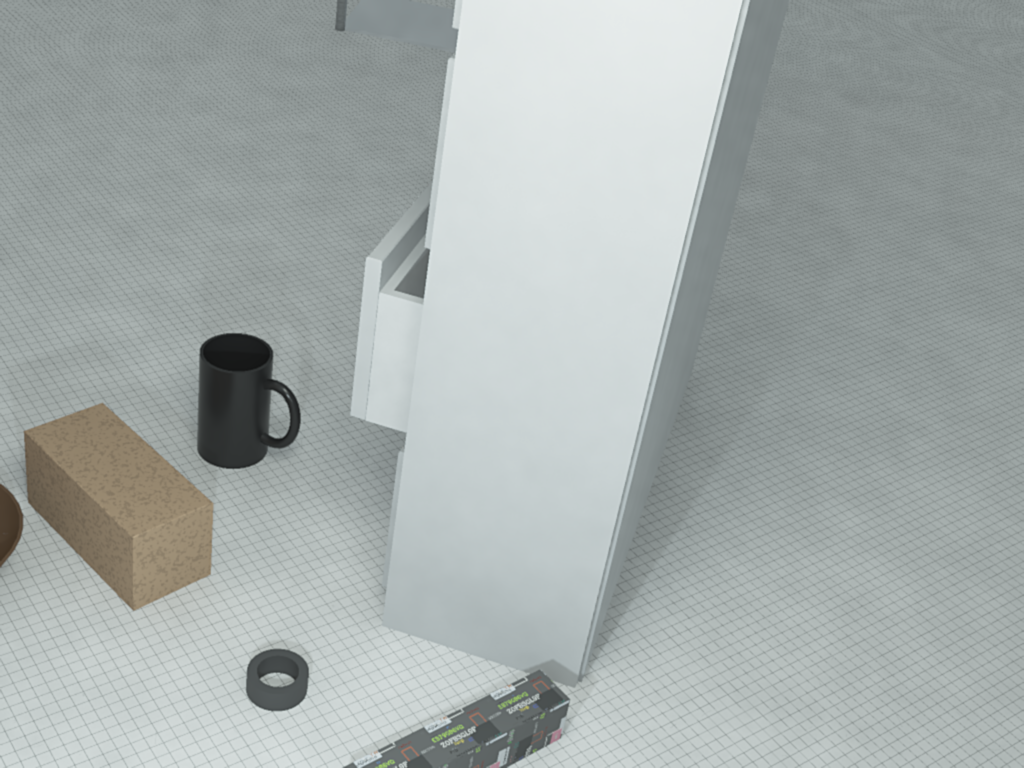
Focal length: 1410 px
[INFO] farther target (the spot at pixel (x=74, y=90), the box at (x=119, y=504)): The spot at pixel (x=74, y=90).
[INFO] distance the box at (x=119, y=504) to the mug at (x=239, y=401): 17.3 cm.
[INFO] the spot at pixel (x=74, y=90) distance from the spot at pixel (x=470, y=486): 111.8 cm.
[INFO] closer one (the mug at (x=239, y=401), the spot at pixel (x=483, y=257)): The spot at pixel (x=483, y=257).
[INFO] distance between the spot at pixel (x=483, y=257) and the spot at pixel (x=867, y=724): 51.3 cm.
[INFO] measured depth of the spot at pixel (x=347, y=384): 143.3 cm.
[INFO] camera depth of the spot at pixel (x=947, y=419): 154.3 cm.
